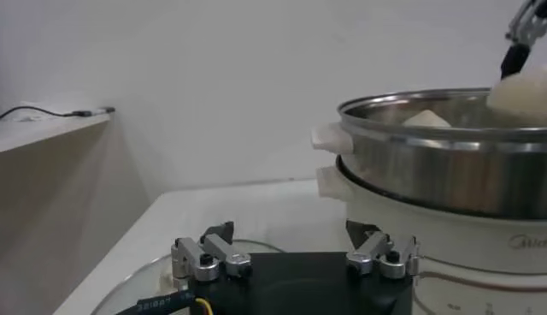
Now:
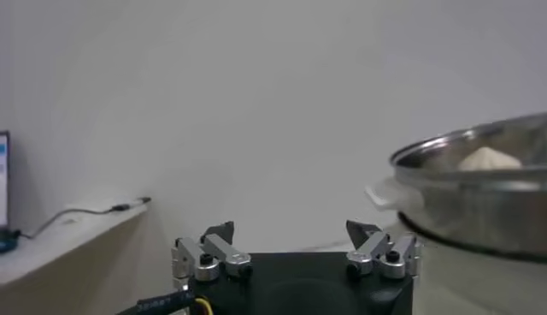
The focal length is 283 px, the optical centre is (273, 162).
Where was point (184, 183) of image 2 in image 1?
[150, 99]
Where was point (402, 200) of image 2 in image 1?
[336, 143]
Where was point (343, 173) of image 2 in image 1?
[306, 115]
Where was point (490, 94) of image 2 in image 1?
[459, 62]
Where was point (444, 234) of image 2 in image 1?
[361, 176]
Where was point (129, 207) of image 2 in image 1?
[91, 114]
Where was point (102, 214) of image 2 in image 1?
[61, 116]
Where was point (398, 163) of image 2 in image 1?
[345, 112]
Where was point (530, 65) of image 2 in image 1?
[502, 40]
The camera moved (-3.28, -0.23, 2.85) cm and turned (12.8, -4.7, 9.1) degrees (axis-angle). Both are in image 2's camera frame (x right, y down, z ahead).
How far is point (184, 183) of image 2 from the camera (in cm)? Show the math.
In image 1: (150, 99)
Lens distortion: small
Corrected for the turn = (150, 99) rotated by (-12.8, 4.7, -9.1) degrees = (175, 181)
Disparity in x = 175 - 184 = -9 px, too small to triangulate
Depth by eye ≈ 69.1 cm
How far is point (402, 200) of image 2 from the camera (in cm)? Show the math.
In image 1: (336, 143)
Lens distortion: small
Corrected for the turn = (336, 143) rotated by (-12.8, 4.7, -9.1) degrees = (362, 195)
Disparity in x = 362 - 402 = -40 px
Pixels from centre = 362 - 273 = 89 px
Depth = (focal length × move right - pixels from centre × move ahead) / disparity = (283 × (-3.28) - 89 × 2.85) / (-40) = (-928.24 - 253.65) / (-40) = -1181.89 / (-40) = 29.5 cm
